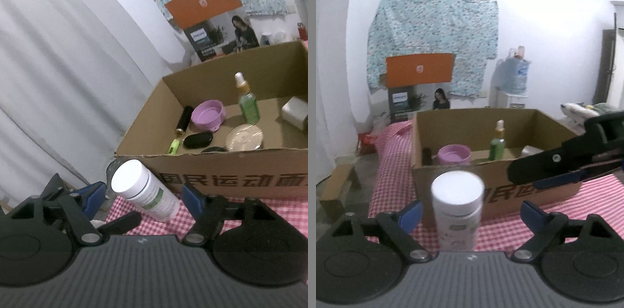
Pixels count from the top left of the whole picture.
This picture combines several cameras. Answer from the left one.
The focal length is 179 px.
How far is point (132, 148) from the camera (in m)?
0.303
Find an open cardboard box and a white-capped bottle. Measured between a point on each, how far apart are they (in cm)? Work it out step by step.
Open cardboard box: pixel (246, 166), depth ≈ 15.5 cm
White-capped bottle: pixel (147, 192), depth ≈ 22.6 cm
Gap across the image ≈ 10.5 cm
Depth gap = 22.6 - 15.5 = 7.1 cm
Distance = √(gap across the image² + depth gap²) = √(10.5² + 7.1²) = 12.7 cm
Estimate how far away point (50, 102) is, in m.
1.045
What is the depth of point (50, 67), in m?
1.023
